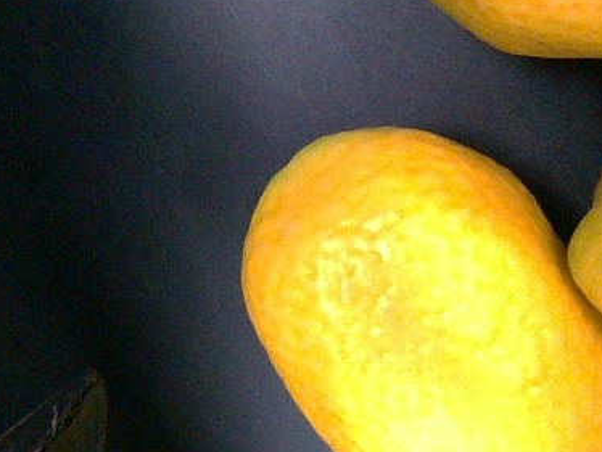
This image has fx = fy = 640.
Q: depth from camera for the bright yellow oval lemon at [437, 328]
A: ~9.5 centimeters.
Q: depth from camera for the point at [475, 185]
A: ~10.2 centimeters.
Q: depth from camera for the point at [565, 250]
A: ~10.7 centimeters.
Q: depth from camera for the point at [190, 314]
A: ~16.3 centimeters.
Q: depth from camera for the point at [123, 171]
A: ~15.9 centimeters.
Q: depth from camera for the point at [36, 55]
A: ~15.9 centimeters.
